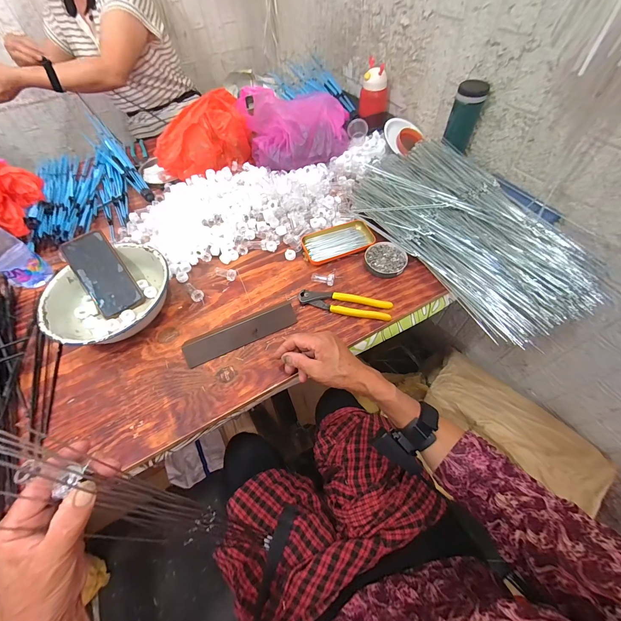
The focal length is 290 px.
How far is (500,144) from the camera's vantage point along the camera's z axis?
2.110 feet

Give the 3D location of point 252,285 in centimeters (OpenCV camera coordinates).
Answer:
(-11.5, -4.8, 56.5)

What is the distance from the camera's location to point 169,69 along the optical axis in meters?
1.039

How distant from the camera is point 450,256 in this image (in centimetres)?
56.1

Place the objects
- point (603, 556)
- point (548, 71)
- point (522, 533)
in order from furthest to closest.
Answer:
point (548, 71) > point (522, 533) > point (603, 556)

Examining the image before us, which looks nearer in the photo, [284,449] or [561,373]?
[561,373]

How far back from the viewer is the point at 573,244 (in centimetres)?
55.1

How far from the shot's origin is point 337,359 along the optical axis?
0.414m

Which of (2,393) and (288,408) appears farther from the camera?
(288,408)

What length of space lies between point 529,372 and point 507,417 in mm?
195

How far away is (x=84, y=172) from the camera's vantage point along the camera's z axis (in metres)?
0.795

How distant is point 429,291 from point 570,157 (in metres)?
0.362

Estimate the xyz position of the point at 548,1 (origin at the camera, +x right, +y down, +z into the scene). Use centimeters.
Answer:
(39.1, -50.8, 47.7)

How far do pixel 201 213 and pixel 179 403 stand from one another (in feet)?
1.336

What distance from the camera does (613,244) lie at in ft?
1.799

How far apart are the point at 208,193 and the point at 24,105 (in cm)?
126.4

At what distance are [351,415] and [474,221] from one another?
0.460 m

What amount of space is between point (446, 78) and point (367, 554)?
970 mm

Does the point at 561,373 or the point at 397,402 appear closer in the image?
the point at 397,402

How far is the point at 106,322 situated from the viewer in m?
0.520

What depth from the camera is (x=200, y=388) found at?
0.456 m

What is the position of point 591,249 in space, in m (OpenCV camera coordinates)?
(0.547, -0.119, 0.567)

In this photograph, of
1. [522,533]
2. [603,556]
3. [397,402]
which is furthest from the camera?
[397,402]
